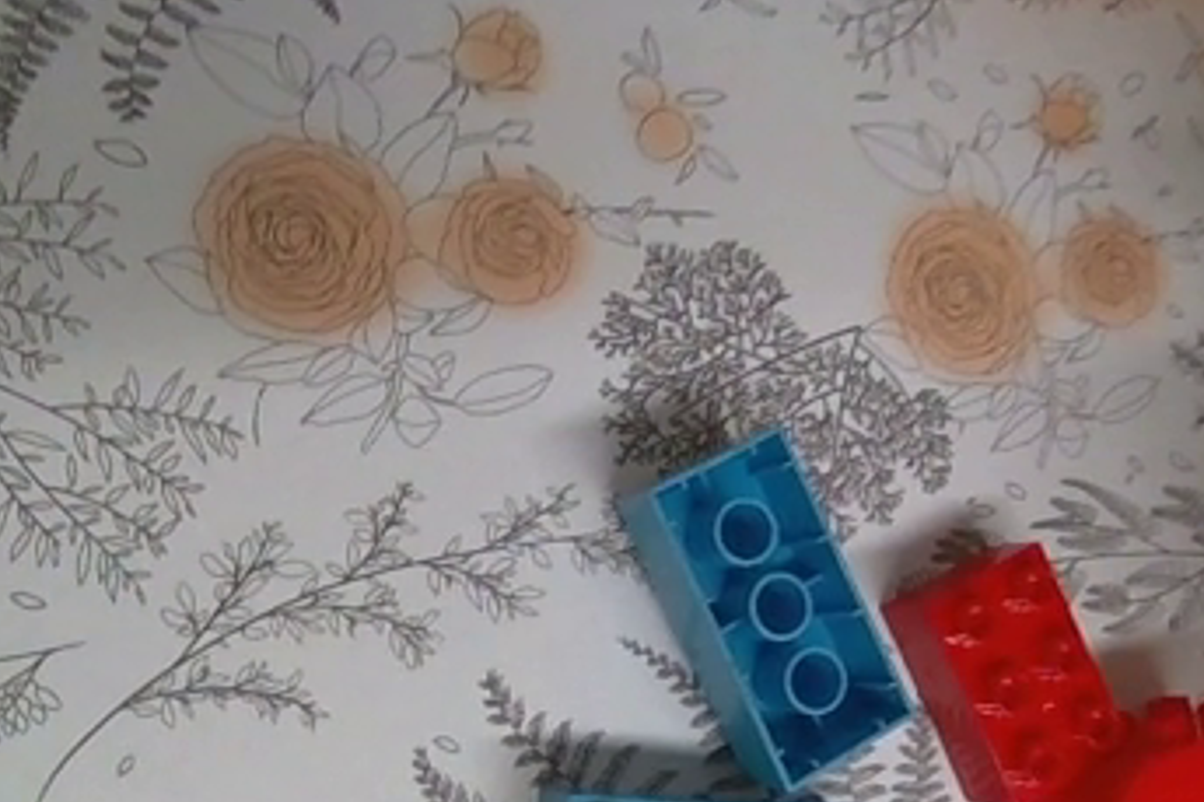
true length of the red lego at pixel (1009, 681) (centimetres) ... 4.9
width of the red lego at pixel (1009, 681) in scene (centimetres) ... 3.4
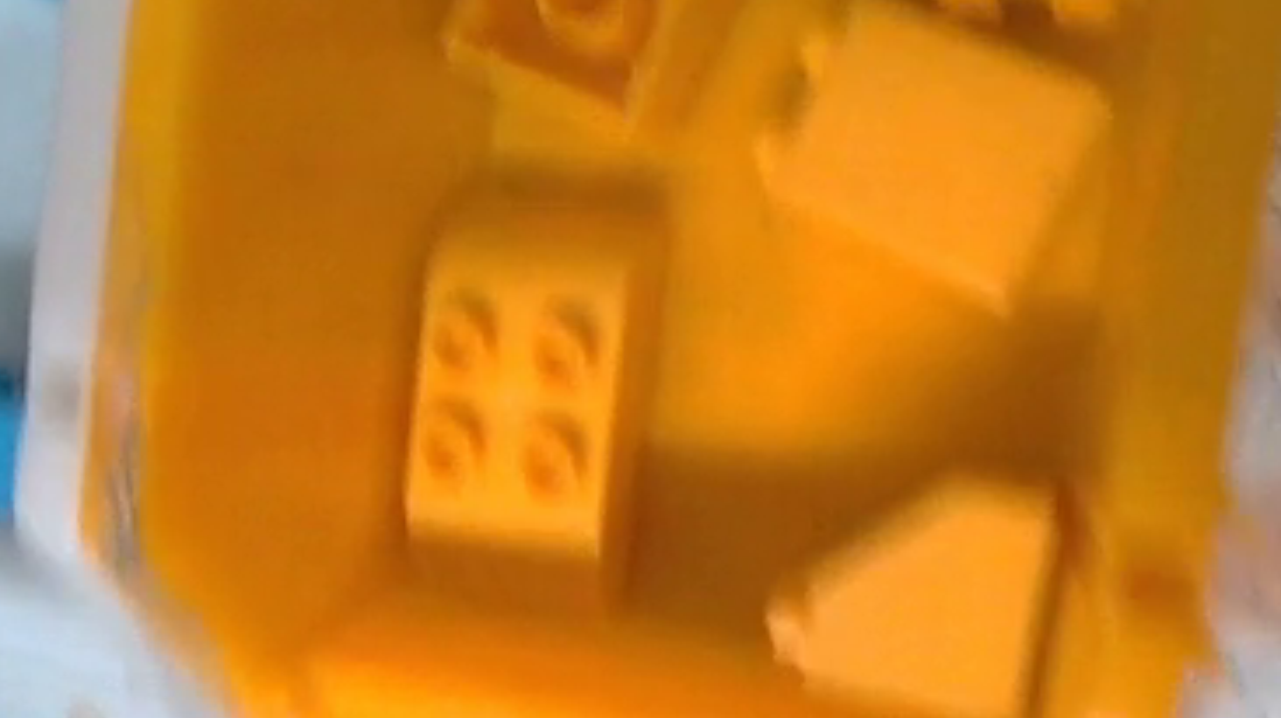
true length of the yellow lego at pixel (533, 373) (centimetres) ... 6.1
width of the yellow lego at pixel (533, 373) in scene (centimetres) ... 3.5
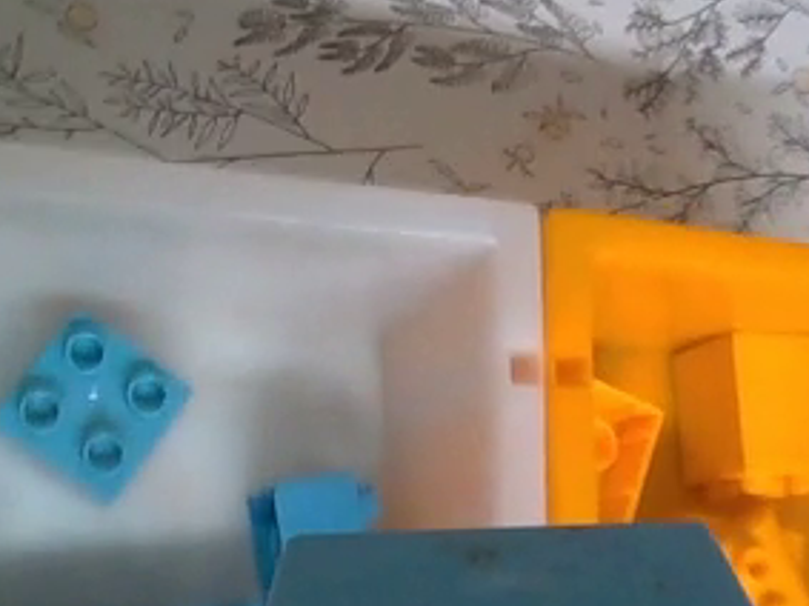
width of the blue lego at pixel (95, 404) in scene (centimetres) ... 3.1
